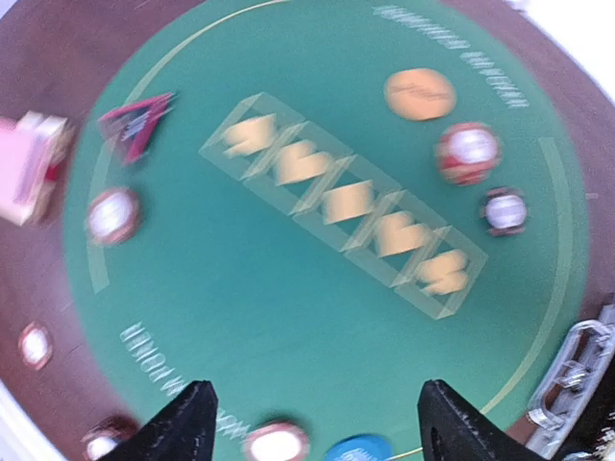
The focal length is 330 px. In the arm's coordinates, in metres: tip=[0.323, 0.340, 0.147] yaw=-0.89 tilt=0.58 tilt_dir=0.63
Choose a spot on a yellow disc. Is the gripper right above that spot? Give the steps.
Yellow disc: pixel (419, 93)
Where the gripper would land: (311, 336)
Offset right in the picture: about 0.093 m
Offset up in the picture: about 0.188 m
Picture right, in the arm's axes = (cos(yaw), sin(yaw)) = (cos(-0.89), sin(-0.89)) = (0.629, -0.777)
Picture up, in the arm's axes = (-sin(yaw), cos(yaw)) = (0.777, 0.629)
Move = offset right * picture right + offset up * picture up = 0.093 * (0.629, -0.777) + 0.188 * (0.777, 0.629) = (0.205, 0.046) m
Goal = tip + move = (0.323, 0.340) + (0.205, 0.046) = (0.528, 0.386) m
Length of the move = sqrt(0.205^2 + 0.046^2) = 0.210 m
Lined up (within 0.02 m)? 0.210 >= 0.02, so no
